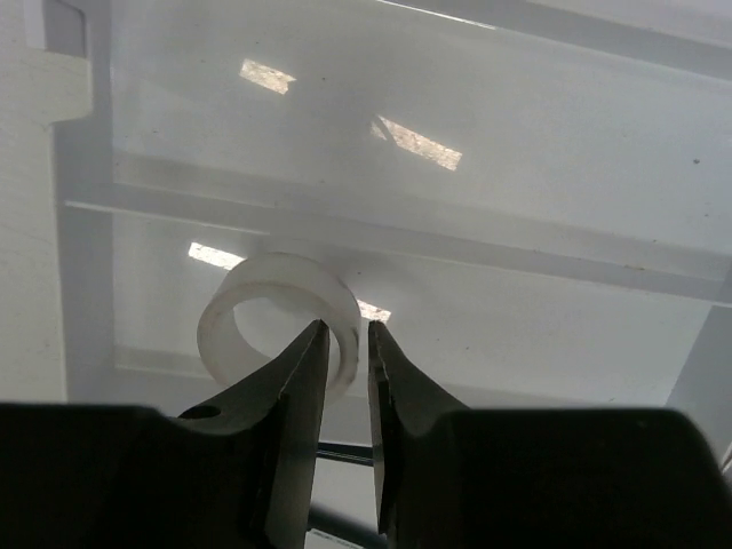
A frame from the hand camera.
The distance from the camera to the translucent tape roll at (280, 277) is 5 inches.
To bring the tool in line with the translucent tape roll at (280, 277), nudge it left.
